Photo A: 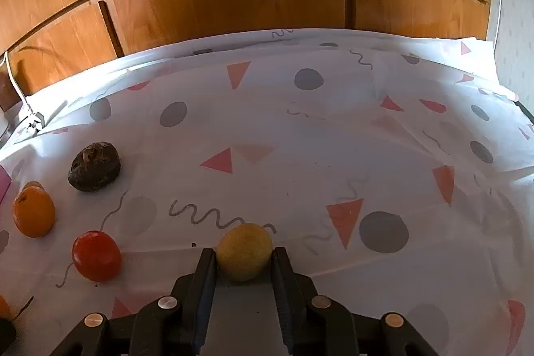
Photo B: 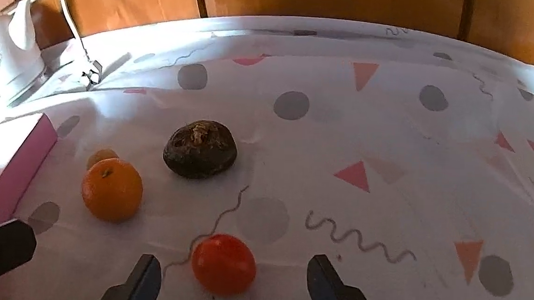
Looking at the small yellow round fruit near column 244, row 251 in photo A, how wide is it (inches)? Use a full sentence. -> The real width of the small yellow round fruit near column 244, row 251 in photo A is roughly 1.1 inches.
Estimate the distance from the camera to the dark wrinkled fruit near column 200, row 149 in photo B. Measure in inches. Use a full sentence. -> From where the picture was taken, the dark wrinkled fruit near column 200, row 149 in photo B is about 7.2 inches away.
